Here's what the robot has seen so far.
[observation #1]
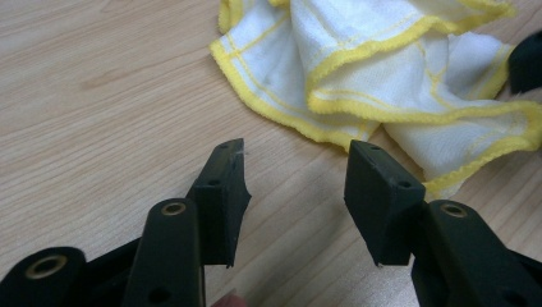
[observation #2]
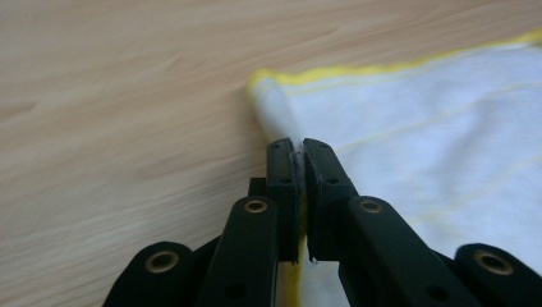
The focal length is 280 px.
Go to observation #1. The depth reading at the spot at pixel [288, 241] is 106 mm.
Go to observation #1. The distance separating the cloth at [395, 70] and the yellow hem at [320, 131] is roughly 40 mm.
